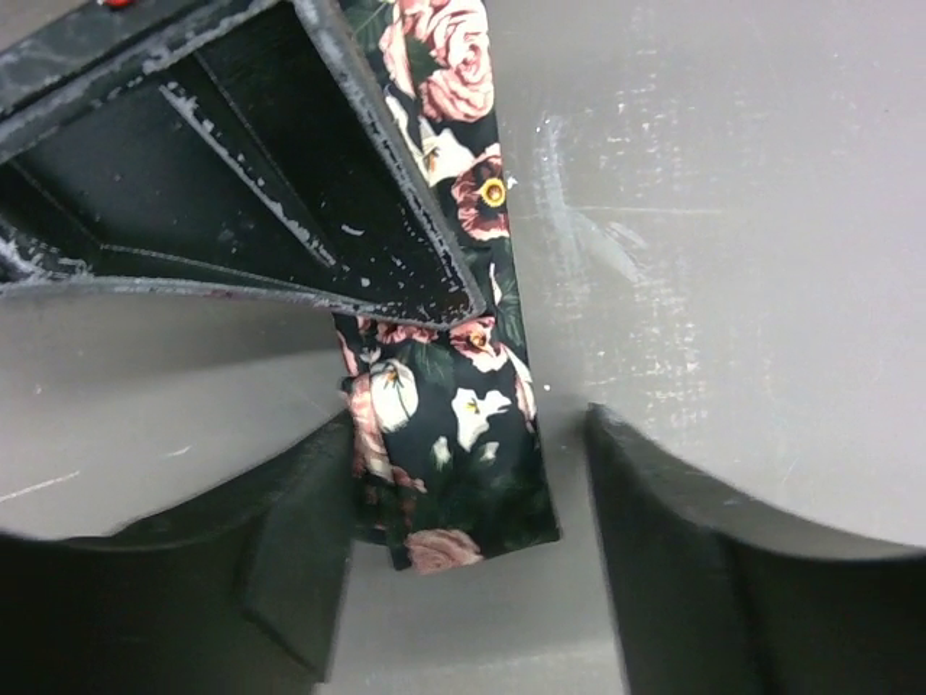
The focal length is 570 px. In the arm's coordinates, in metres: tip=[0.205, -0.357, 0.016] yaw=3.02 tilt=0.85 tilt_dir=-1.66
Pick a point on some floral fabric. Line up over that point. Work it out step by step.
Floral fabric: at (449, 464)
Spot straight below the gripper: (474, 421)
Offset right in the image ≈ -0.005 m
Offset up in the image ≈ -0.008 m
Image right, in the arm's axes = (cos(yaw), sin(yaw)) = (cos(3.02), sin(3.02)) = (-0.993, 0.121)
Image up, in the arm's axes = (-sin(yaw), cos(yaw)) = (-0.121, -0.993)
Move = offset right × image right + offset up × image up = -0.005 × (-0.993, 0.121) + (-0.008) × (-0.121, -0.993) = (0.006, 0.007) m
New position = tip + move = (0.205, -0.357) + (0.006, 0.007) = (0.211, -0.350) m
Distance to move = √(0.006² + 0.007²) = 0.009 m
Lined up before the move (within 0.02 m)? 0.009 < 0.02, so yes
